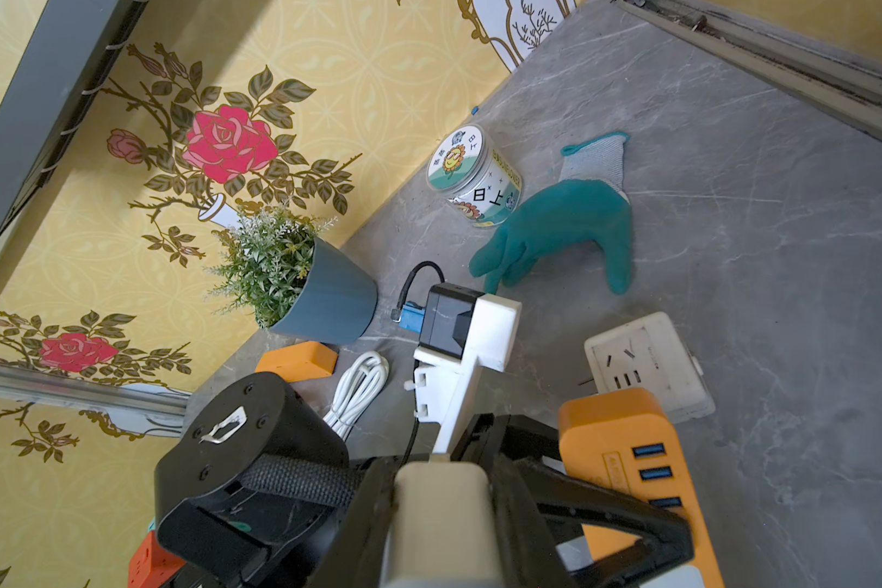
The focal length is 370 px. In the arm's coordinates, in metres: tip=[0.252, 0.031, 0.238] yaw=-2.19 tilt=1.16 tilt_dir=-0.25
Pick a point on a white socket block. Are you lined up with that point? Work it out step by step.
White socket block: at (647, 372)
Going straight down, the gripper lands at: (552, 495)
Offset right in the image ~ 0.027 m
Offset up in the image ~ 0.067 m
Image right, in the arm's axes = (cos(yaw), sin(yaw)) = (cos(-2.19), sin(-2.19)) = (-0.580, -0.814)
Image up, in the arm's axes = (-sin(yaw), cos(yaw)) = (0.814, -0.580)
Move = offset right * image right + offset up * image up = 0.027 * (-0.580, -0.814) + 0.067 * (0.814, -0.580) = (0.039, -0.061) m
Target = tip + move = (0.252, 0.031) + (0.039, -0.061) = (0.291, -0.030) m
Length of the move = sqrt(0.039**2 + (-0.061)**2) = 0.072 m
Lined up (within 0.02 m)? 0.072 >= 0.02, so no
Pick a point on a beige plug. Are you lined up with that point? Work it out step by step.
Beige plug: at (443, 531)
Going straight down, the gripper lands at: (552, 495)
Offset right in the image ~ 0.013 m, after correcting for the viewing angle (in raw pixels, the point is left of the landing spot)
Offset up in the image ~ -0.010 m
Image right, in the arm's axes = (cos(yaw), sin(yaw)) = (cos(-2.19), sin(-2.19)) = (-0.580, -0.814)
Image up, in the arm's axes = (-sin(yaw), cos(yaw)) = (0.814, -0.580)
Move = offset right * image right + offset up * image up = 0.013 * (-0.580, -0.814) + (-0.010) * (0.814, -0.580) = (-0.016, -0.005) m
Target = tip + move = (0.252, 0.031) + (-0.016, -0.005) = (0.236, 0.026) m
Length of the move = sqrt((-0.016)**2 + (-0.005)**2) = 0.017 m
Lined up (within 0.02 m)? 0.017 < 0.02, so yes
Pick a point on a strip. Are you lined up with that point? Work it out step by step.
Strip: at (620, 440)
Going straight down, the gripper lands at: (552, 495)
Offset right in the image ~ 0.024 m
Offset up in the image ~ 0.018 m
Image right, in the arm's axes = (cos(yaw), sin(yaw)) = (cos(-2.19), sin(-2.19)) = (-0.580, -0.814)
Image up, in the arm's axes = (-sin(yaw), cos(yaw)) = (0.814, -0.580)
Move = offset right * image right + offset up * image up = 0.024 * (-0.580, -0.814) + 0.018 * (0.814, -0.580) = (0.001, -0.030) m
Target = tip + move = (0.252, 0.031) + (0.001, -0.030) = (0.253, 0.001) m
Length of the move = sqrt(0.001**2 + (-0.030)**2) = 0.030 m
Lined up (within 0.02 m)? 0.030 >= 0.02, so no
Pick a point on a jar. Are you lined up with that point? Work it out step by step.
Jar: at (475, 175)
Going straight down, the gripper lands at: (552, 495)
Offset right in the image ~ -0.076 m
Offset up in the image ~ 0.281 m
Image right, in the arm's axes = (cos(yaw), sin(yaw)) = (cos(-2.19), sin(-2.19)) = (-0.580, -0.814)
Image up, in the arm's axes = (-sin(yaw), cos(yaw)) = (0.814, -0.580)
Move = offset right * image right + offset up * image up = -0.076 * (-0.580, -0.814) + 0.281 * (0.814, -0.580) = (0.273, -0.101) m
Target = tip + move = (0.252, 0.031) + (0.273, -0.101) = (0.525, -0.070) m
Length of the move = sqrt(0.273**2 + (-0.101)**2) = 0.291 m
Lined up (within 0.02 m)? 0.291 >= 0.02, so no
